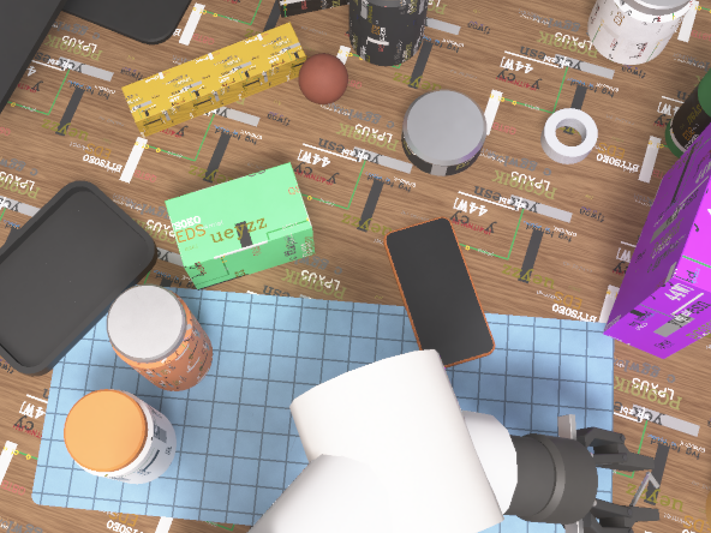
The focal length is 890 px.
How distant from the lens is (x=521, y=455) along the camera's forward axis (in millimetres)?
610

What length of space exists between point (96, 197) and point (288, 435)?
1.047 feet

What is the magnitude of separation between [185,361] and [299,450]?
0.153 meters

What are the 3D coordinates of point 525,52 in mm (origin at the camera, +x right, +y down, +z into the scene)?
(182, -229, 975)

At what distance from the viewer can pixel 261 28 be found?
98.2 centimetres

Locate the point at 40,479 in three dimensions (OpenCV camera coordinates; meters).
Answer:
(-0.303, 0.205, 0.835)

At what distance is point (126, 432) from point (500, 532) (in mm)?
357

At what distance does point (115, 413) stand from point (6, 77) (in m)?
0.354

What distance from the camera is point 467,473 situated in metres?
0.541

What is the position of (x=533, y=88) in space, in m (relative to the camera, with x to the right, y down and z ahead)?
(0.188, -0.189, 0.962)

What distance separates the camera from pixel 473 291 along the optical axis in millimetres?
885

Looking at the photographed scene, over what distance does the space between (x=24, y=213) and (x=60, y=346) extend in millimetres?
156

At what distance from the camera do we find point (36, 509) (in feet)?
2.718

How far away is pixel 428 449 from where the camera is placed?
21.02 inches

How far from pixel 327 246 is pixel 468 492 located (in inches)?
16.44

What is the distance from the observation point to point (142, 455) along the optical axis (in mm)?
731

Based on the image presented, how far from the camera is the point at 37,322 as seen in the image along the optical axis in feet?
2.885

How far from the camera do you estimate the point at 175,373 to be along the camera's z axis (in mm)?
783
